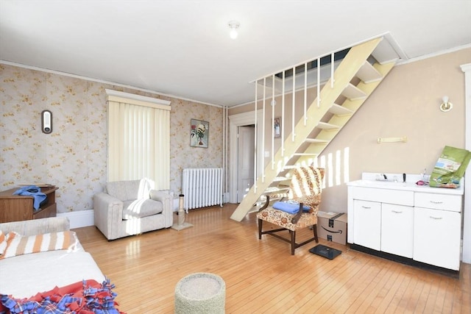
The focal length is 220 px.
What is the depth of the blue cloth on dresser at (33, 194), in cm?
261.3
